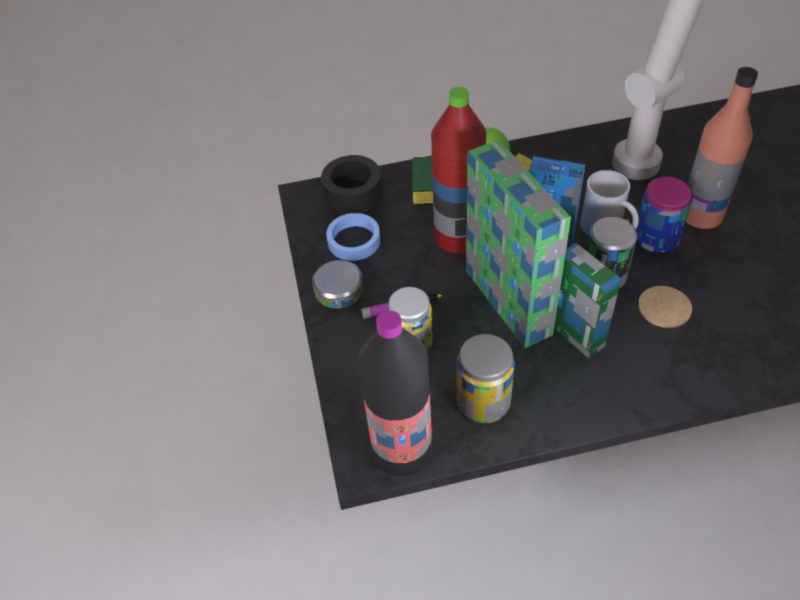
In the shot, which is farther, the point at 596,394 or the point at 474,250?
the point at 474,250

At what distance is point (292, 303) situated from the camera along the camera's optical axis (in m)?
2.233

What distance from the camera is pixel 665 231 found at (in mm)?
1372

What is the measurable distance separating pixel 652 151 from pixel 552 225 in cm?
51.9

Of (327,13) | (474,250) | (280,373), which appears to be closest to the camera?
(474,250)

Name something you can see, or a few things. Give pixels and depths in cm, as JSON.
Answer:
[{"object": "mug", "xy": [604, 205], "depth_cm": 138.4}]

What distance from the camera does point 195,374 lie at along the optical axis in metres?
2.100

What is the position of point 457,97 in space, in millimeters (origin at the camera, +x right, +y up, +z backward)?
(86, 304, -1223)

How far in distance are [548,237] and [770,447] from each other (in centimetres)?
109.2

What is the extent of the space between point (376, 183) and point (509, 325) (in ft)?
1.245

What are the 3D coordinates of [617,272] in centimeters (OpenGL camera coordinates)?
(35.5, 4.5, -132.9)

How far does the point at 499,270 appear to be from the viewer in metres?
1.275

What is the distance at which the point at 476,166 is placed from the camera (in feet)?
3.936

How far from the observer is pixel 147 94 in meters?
2.875

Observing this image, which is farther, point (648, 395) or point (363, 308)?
point (363, 308)

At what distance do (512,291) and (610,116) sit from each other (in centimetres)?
160.6

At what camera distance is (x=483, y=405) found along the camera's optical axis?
1178mm

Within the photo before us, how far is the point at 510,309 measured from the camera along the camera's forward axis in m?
1.297
